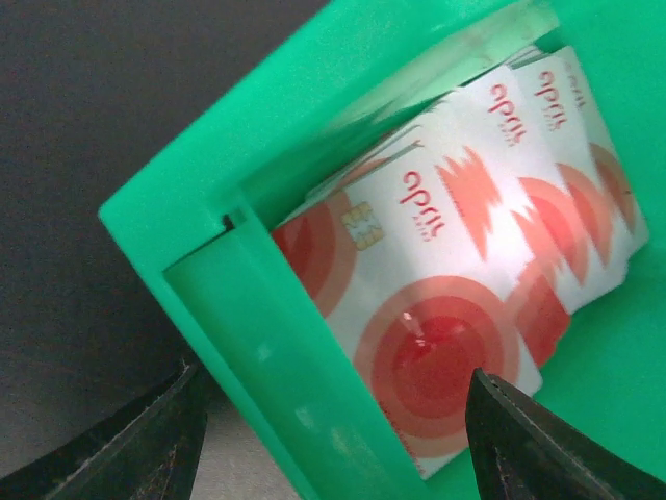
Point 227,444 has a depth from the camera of 106 millimeters.
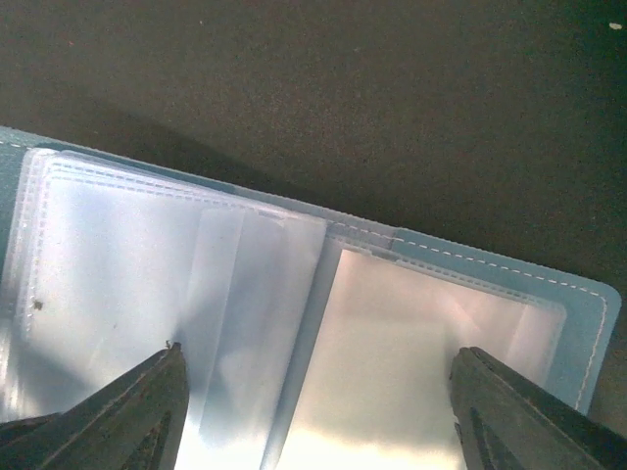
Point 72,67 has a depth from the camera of 105 millimeters.
